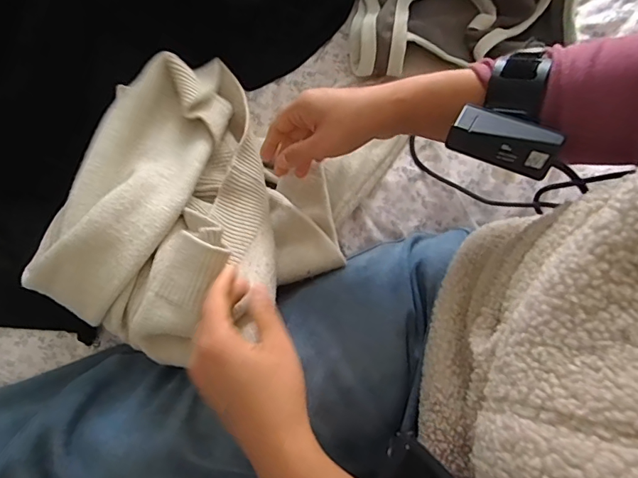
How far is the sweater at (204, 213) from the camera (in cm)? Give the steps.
Opposite edges: (222, 63), (89, 326)
True span ≈ 28.6 cm
Span in pixels = √((222 - 89)² + (326 - 63)²) = 295 px
Focal length ≈ 450 px
Depth = focal length · true span / span in pixels = 450 · 28.6 / 295 = 43.6 cm
